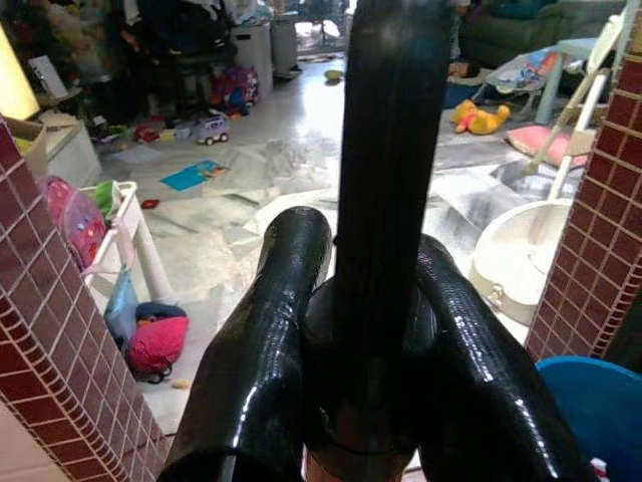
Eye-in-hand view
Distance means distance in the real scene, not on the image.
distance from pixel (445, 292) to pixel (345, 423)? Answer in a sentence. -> The straight-line distance between pixel (445, 292) and pixel (345, 423) is 0.027 metres.
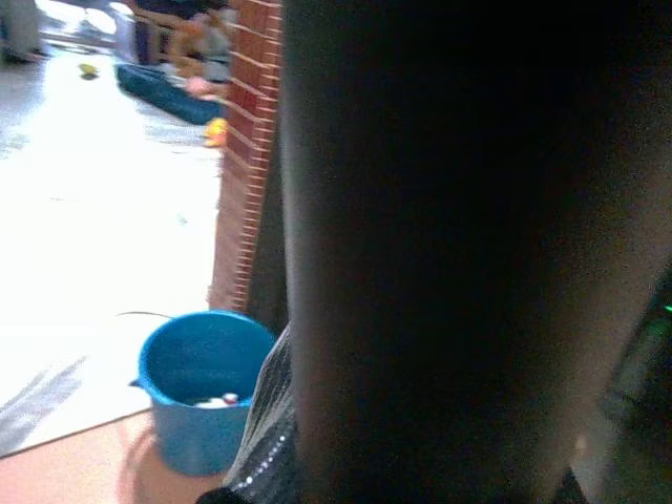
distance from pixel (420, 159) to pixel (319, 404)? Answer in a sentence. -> The straight-line distance between pixel (420, 159) and pixel (319, 404) is 0.056 metres.
